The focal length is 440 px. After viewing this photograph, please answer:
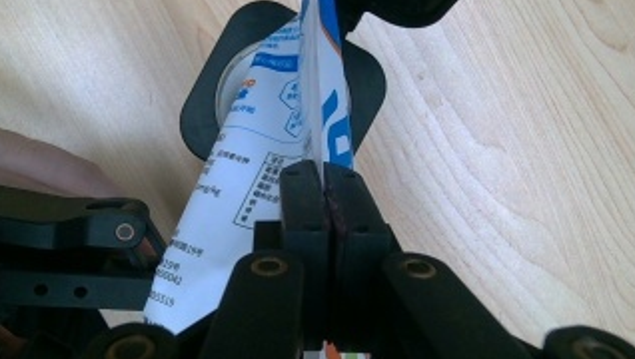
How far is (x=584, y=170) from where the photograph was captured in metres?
0.283

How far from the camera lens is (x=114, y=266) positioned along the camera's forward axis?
0.119 m

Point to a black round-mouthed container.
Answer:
[202, 102]

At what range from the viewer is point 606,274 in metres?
0.288

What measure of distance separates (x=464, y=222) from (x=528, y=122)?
2.87 inches

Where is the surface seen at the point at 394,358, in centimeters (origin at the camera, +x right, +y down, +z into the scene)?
(1.2, 2.8, 7.0)

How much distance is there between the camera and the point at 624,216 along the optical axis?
0.944 ft

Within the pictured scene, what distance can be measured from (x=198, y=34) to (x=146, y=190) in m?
0.099

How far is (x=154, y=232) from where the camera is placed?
0.421 feet

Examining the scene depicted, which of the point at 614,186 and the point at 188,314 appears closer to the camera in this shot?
the point at 188,314

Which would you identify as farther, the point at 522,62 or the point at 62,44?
the point at 522,62

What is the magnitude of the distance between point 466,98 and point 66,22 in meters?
0.245

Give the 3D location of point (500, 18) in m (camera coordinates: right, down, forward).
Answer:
(0.110, -0.098, 0.274)

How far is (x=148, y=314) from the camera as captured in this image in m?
0.117

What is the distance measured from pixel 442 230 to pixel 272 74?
175 millimetres

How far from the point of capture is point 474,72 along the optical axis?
0.897 feet

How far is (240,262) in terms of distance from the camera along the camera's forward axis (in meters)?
0.071

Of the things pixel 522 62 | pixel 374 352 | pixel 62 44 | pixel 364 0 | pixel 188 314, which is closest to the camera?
pixel 374 352
